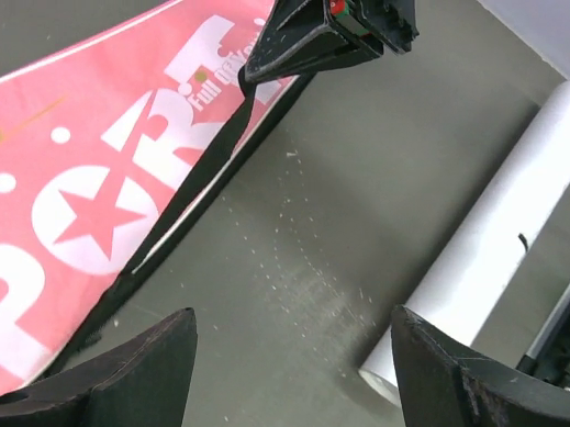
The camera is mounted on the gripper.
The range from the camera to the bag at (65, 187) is 36.5 cm.
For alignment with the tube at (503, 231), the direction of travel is right.
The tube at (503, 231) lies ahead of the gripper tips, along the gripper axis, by 19.3 cm.
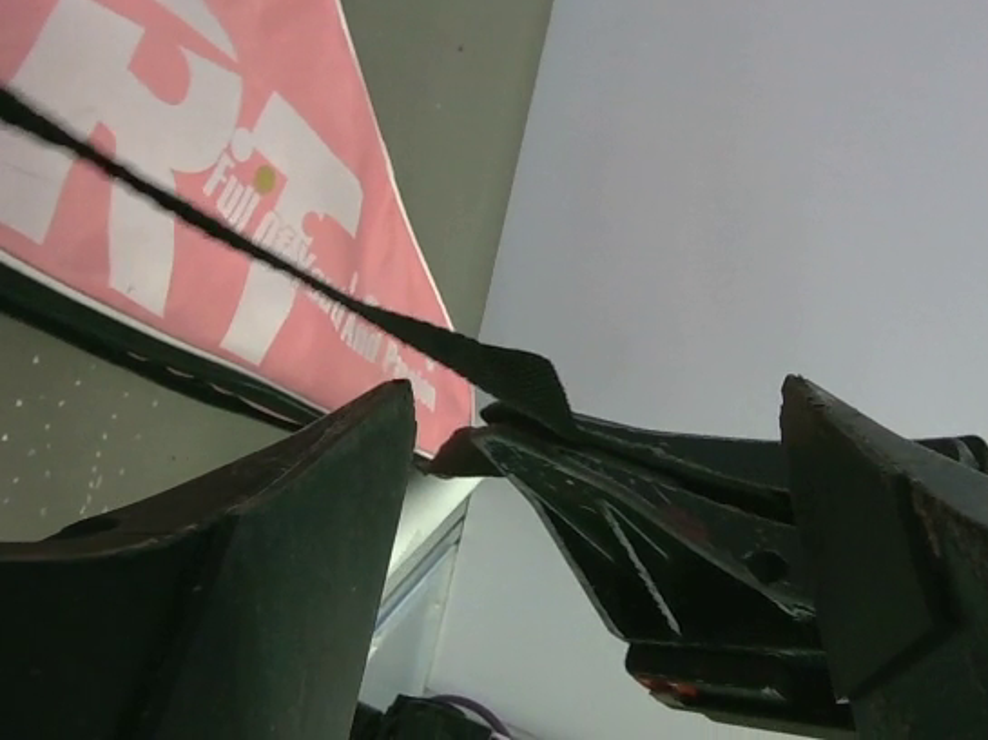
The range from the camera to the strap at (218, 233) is 26.5 cm.
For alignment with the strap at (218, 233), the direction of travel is left.
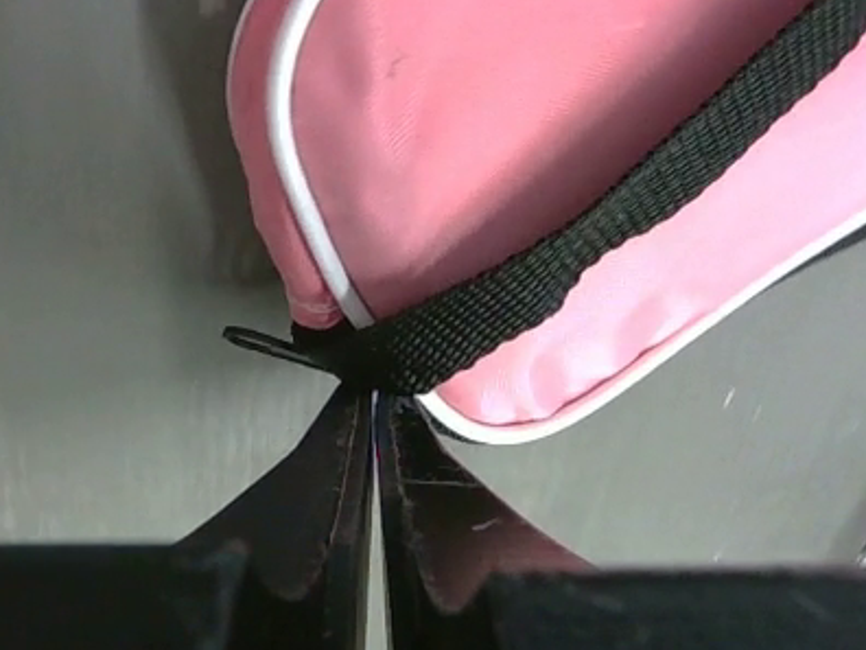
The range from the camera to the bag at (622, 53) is 14.3 cm.
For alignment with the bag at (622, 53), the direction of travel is right.
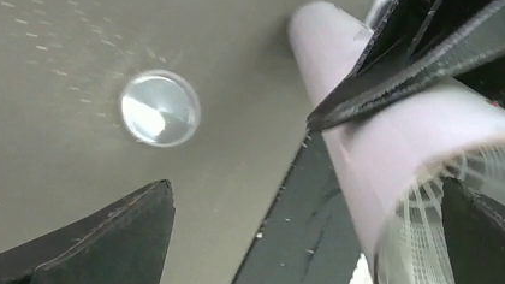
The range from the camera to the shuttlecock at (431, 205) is 14.8 cm.
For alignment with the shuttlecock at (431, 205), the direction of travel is right.
